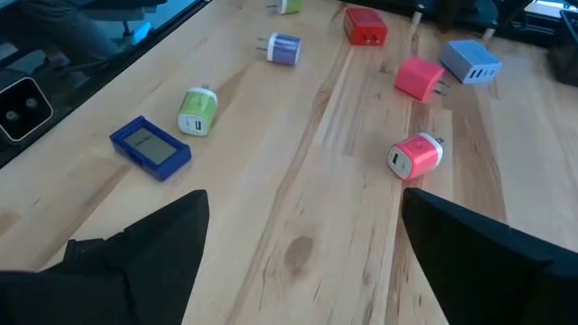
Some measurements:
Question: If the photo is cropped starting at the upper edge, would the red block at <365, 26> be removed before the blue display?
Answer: yes

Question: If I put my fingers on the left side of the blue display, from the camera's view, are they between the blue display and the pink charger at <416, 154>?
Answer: no

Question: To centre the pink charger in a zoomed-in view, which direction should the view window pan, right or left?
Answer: right

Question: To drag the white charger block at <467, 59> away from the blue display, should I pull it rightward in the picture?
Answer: yes

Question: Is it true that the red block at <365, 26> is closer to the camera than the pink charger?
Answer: no

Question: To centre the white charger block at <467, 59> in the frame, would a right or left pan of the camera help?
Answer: right

